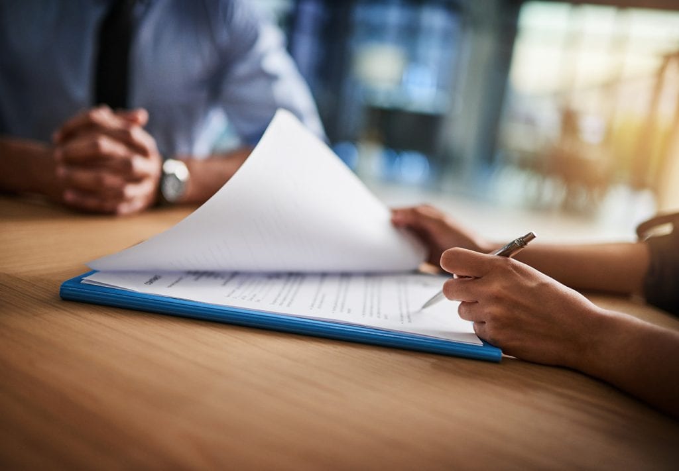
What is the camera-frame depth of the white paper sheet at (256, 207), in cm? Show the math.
Edge pixels: (89, 263), (423, 261)
Real size parallel to the image plane ≈ 35.3 cm
Size in the image = sqrt((423 - 89)^2 + (263 - 261)^2) = 334 px
Focal length ≈ 470 px
Depth = focal length * real size / size in the image = 470 * 35.3 / 334 = 49.7 cm
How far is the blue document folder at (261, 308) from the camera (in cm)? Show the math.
Edge pixels: (61, 286), (501, 350)
Real size parallel to the image plane ≈ 36.4 cm
Size in the image = sqrt((501 - 61)^2 + (350 - 286)^2) = 445 px
Depth = focal length * real size / size in the image = 470 * 36.4 / 445 = 38.4 cm
